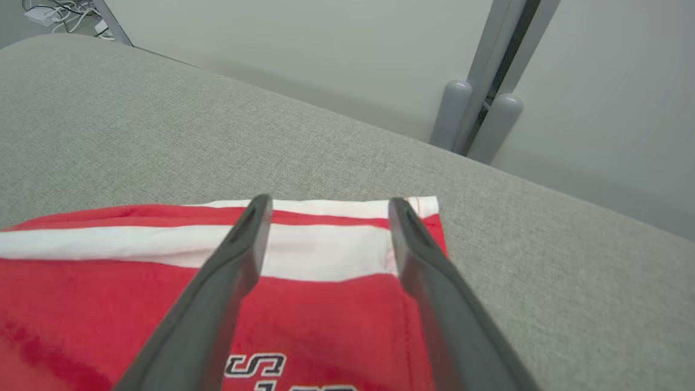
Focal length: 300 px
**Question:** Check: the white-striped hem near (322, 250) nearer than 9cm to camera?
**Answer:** no

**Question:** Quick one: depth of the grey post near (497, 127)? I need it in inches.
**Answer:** 17.6in

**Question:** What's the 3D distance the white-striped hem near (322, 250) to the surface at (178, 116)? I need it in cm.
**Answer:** 18.5cm

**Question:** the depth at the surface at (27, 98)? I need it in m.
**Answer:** 0.273m

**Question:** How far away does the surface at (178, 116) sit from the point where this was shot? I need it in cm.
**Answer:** 24.8cm

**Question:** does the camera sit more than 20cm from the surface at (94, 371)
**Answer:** no

